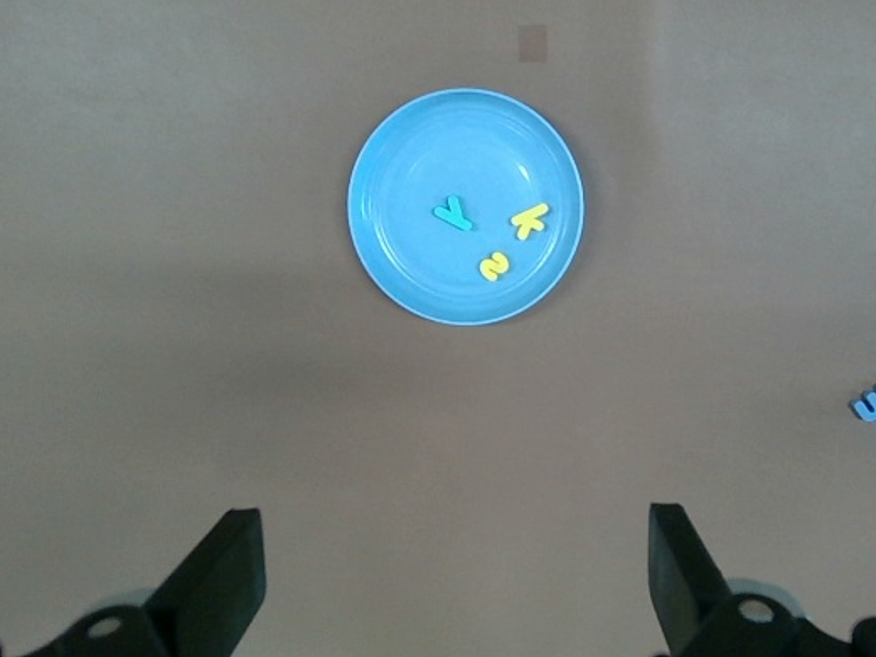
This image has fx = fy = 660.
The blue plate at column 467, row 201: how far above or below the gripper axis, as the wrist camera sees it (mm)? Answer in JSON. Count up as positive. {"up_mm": 87}
